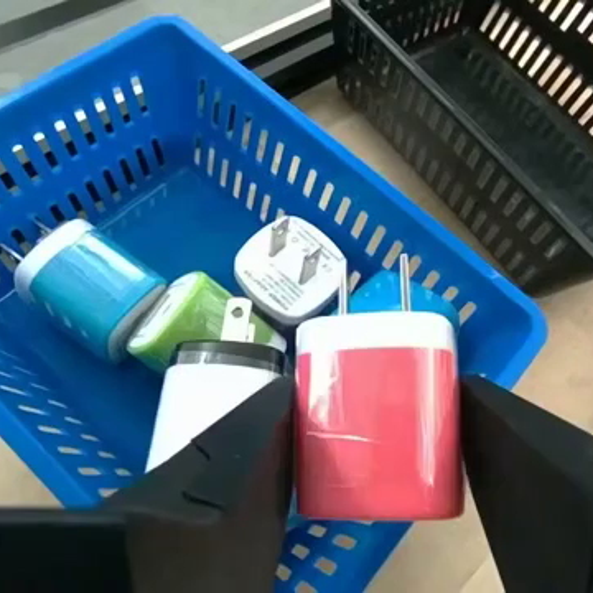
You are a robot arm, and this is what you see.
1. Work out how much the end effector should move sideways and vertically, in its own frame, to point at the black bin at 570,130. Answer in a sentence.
Move the gripper 4.0 in to the right and 1.8 in up.
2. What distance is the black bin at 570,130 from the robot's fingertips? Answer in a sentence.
Right now, the black bin at 570,130 is 7.8 in from the gripper tips.
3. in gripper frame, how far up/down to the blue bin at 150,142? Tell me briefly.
Go 1.7 in up.
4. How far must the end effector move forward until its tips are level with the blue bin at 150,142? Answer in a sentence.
The fingertips would come level with the blue bin at 150,142 after a forward move of 3.8 in.
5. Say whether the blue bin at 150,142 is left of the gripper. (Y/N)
Y.
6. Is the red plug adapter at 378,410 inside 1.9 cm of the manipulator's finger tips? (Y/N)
N.
